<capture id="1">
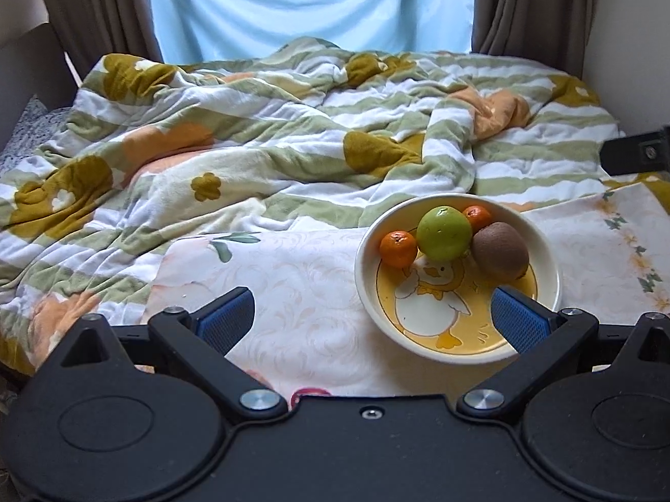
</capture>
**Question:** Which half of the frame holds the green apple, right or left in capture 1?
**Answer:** right

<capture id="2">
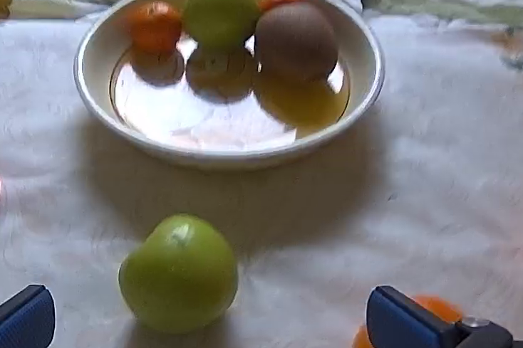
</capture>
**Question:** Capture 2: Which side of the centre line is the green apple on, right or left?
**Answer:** left

